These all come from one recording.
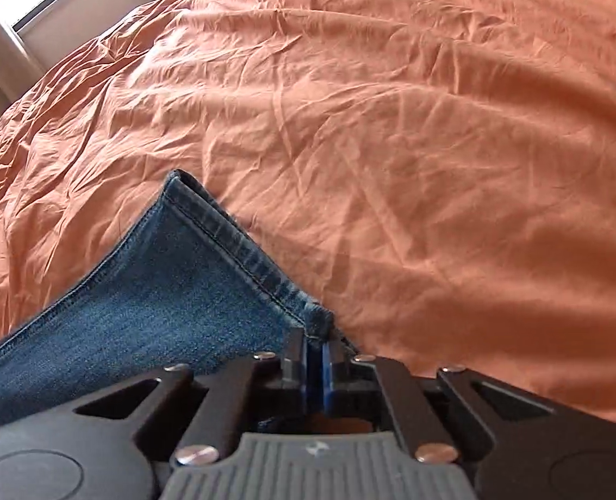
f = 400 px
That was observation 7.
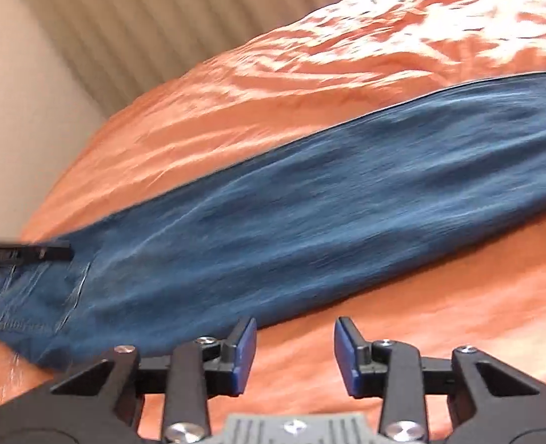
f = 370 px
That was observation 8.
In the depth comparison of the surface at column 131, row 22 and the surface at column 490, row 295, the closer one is the surface at column 490, row 295.
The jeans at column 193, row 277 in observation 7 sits 21.2 centimeters from the camera.
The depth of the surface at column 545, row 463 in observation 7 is 4.9 centimeters.
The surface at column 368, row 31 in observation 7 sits 27.9 centimeters from the camera.
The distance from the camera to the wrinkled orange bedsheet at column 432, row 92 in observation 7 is 22.5 centimeters.
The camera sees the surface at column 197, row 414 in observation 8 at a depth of 6.2 centimeters.
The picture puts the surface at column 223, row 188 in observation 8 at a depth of 40.0 centimeters.
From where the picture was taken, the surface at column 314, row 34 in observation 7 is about 31.8 centimeters away.
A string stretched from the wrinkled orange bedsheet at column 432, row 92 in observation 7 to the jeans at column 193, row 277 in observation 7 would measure 17.6 centimeters.
